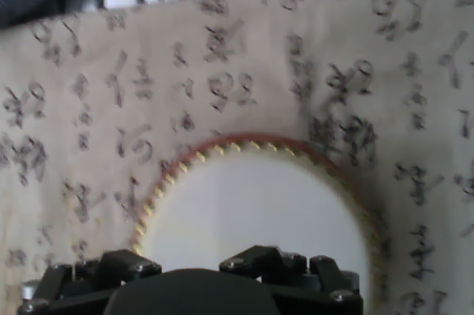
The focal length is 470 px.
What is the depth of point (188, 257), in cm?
30.7
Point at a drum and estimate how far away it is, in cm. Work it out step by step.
Position in the image: (252, 192)
Opposite edges: (152, 190), (375, 232)
Size in the image = sqrt((375 - 152)^2 + (232 - 190)^2) = 227 px
Actual size ≈ 14.8 cm
Distance = focal length * actual size / size in the image = 470 * 14.8 / 227 = 30.6 cm
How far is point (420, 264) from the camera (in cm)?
40.2
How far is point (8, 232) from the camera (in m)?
0.436
